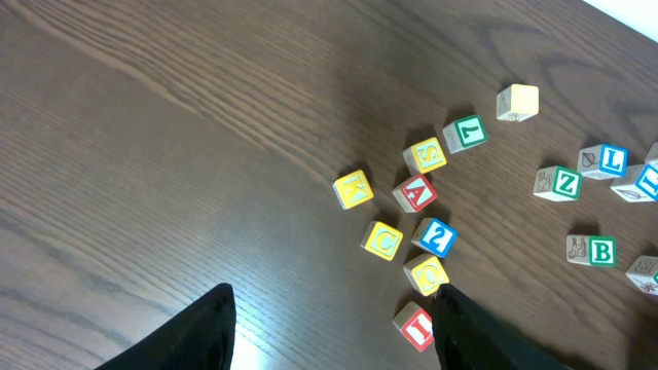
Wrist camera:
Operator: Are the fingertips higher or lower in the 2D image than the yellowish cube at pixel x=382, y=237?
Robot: Lower.
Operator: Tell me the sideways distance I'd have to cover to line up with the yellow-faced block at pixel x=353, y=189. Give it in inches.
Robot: 0.8 in right.
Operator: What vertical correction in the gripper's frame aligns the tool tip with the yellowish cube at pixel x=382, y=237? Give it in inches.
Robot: 4.6 in down.
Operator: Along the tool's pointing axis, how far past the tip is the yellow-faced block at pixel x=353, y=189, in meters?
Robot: 0.223 m.
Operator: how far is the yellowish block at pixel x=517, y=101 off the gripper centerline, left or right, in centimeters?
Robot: 19.8 cm right.
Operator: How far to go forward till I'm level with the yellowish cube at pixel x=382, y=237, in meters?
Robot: 0.200 m.
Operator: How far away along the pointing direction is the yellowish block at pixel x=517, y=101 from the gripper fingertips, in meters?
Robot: 0.285 m.
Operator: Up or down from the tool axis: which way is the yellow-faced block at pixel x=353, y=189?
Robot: Down.
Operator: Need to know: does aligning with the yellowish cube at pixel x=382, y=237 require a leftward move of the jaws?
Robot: No.
